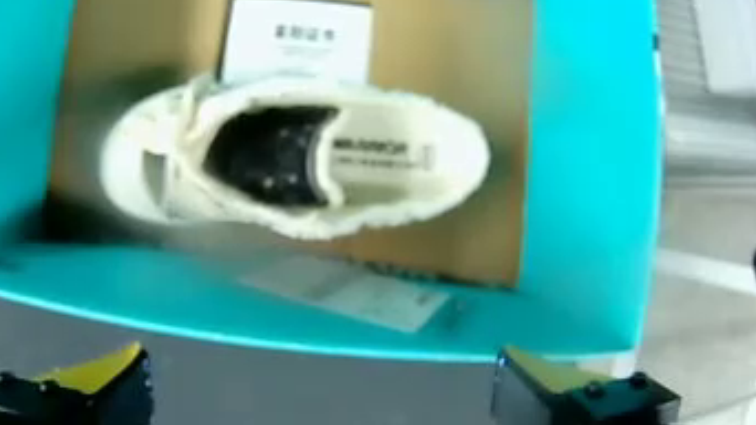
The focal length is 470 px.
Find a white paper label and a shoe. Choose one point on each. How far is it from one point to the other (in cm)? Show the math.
White paper label: pixel (277, 34), depth ≈ 34.0 cm
Shoe: pixel (297, 156), depth ≈ 26.0 cm
Offset across the image ≈ 10.1 cm
Depth offset = 34.0 - 26.0 = 8.0 cm
Total distance = √(offset across the image² + depth offset²) = √(10.1² + 8.0²) = 12.9 cm
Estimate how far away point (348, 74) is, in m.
0.340
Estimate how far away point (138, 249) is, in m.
0.326
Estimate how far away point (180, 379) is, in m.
0.346
